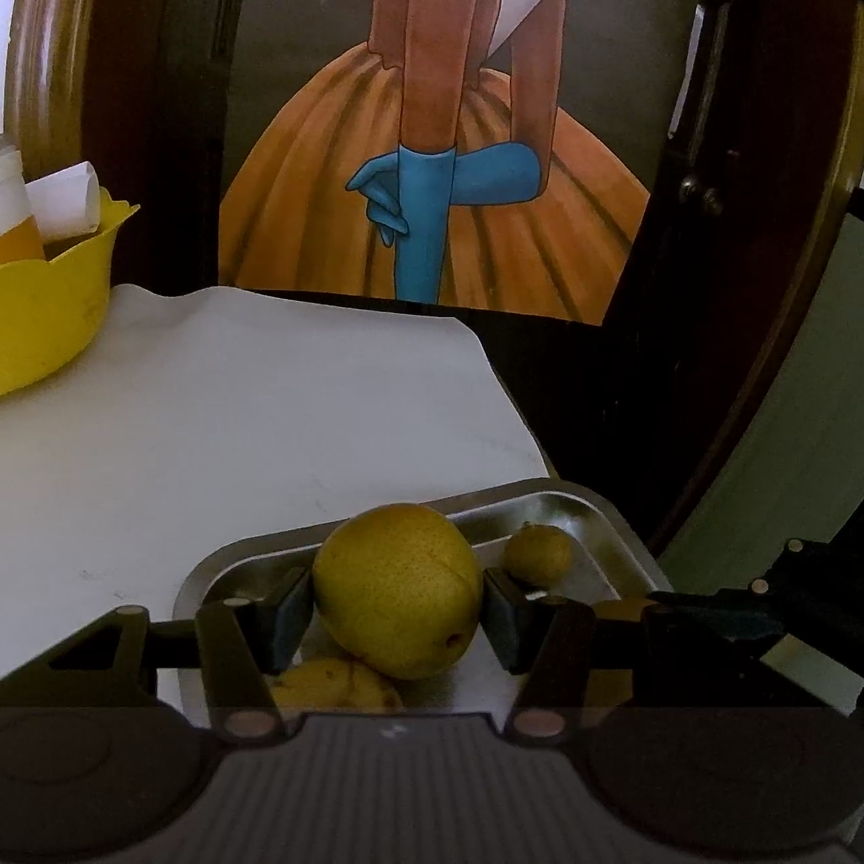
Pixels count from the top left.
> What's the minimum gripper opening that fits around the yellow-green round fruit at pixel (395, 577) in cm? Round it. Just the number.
5
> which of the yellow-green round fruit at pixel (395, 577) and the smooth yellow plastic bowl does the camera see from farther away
smooth yellow plastic bowl
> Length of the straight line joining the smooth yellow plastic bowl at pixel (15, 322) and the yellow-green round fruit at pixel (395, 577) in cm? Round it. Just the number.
25
